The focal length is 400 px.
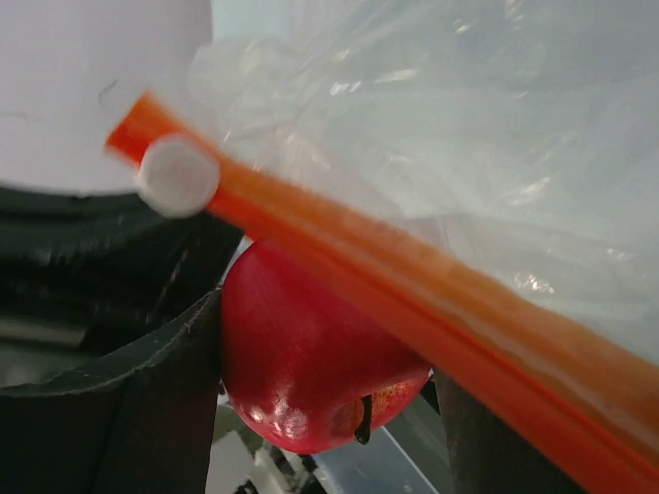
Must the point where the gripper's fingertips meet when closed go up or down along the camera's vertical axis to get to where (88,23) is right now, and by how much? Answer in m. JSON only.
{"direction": "up", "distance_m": 0.250}

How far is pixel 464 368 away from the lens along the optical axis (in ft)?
0.31

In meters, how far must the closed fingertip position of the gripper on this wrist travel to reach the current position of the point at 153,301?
0.09

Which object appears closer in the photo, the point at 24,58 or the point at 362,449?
the point at 24,58

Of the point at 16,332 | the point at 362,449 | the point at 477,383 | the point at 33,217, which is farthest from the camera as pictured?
the point at 362,449

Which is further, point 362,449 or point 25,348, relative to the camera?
point 362,449

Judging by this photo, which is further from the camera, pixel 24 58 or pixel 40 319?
pixel 24 58

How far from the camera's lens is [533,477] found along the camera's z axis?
0.215 feet

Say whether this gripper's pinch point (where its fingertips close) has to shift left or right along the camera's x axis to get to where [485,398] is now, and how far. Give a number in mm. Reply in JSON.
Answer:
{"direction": "right", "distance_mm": 33}

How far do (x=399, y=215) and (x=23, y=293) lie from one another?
17.7 centimetres

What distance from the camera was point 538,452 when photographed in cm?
6.1

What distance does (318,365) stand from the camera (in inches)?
4.11

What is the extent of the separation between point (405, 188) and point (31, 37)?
0.42 metres

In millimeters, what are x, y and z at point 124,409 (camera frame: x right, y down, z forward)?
(-33, 27, 64)

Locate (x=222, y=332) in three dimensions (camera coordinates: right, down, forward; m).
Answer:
(-0.031, 0.025, 0.116)

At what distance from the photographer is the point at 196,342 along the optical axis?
3.79 inches

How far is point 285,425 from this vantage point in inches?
4.20

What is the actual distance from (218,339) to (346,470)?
0.68 m

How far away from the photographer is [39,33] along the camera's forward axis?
401 millimetres

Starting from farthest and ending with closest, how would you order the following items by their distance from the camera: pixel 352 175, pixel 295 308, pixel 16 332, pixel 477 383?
pixel 352 175 > pixel 16 332 > pixel 295 308 > pixel 477 383

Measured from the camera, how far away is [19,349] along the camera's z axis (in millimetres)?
148

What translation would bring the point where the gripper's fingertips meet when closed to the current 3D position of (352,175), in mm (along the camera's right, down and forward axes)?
(16, -60, 98)

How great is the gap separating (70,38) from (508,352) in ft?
1.69

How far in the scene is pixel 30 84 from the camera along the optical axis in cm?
42.2

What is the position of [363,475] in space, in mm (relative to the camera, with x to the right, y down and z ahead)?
(57, 374, 639)

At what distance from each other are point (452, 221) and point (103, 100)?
0.46 m

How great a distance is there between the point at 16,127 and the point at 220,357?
0.48m
